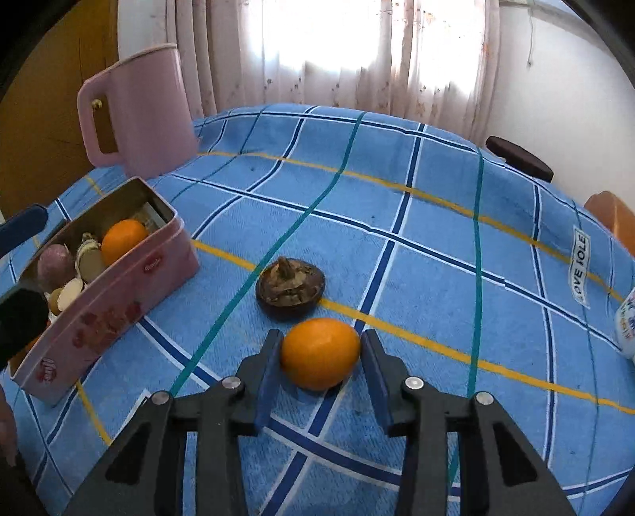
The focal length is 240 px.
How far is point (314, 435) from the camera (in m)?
0.10
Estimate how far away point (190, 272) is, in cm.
16.1
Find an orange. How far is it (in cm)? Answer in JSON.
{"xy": [320, 350], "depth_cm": 10.2}
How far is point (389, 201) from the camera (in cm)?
22.4
